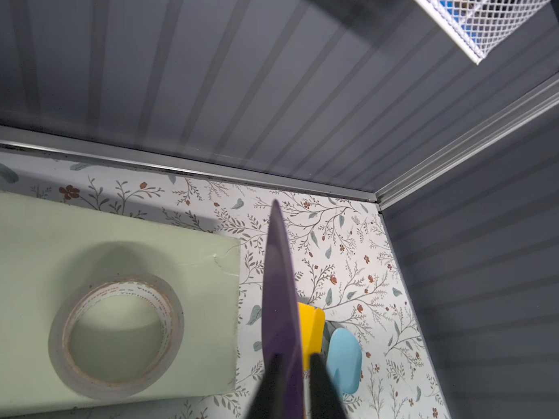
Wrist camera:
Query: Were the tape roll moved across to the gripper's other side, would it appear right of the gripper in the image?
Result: Yes
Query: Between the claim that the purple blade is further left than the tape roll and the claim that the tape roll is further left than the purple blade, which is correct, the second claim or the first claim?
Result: The second claim
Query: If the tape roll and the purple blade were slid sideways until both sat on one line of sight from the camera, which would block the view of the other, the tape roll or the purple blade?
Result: The purple blade
